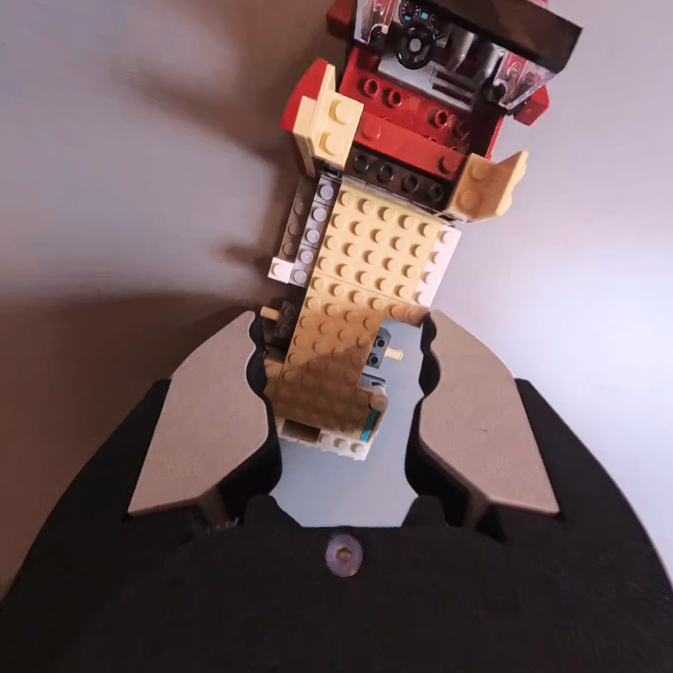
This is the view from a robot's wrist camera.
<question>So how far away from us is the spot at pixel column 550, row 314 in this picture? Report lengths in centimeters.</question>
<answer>14.8cm</answer>
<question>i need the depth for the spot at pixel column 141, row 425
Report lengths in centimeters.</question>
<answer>7.7cm</answer>
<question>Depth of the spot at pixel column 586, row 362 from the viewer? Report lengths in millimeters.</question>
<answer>155mm</answer>
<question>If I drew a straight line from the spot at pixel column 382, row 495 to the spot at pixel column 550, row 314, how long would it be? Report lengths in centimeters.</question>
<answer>12.8cm</answer>
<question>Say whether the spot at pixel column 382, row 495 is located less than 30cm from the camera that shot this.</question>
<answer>Yes</answer>
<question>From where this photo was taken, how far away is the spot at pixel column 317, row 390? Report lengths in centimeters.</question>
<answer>13.5cm</answer>
